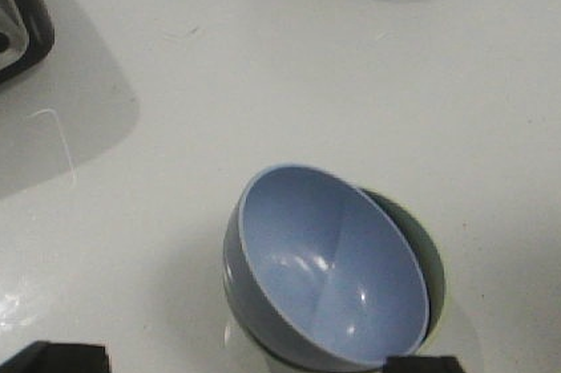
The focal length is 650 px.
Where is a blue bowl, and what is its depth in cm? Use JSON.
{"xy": [322, 274], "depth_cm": 43.6}
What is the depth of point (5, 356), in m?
0.415
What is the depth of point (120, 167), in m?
0.493
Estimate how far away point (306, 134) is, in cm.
51.5
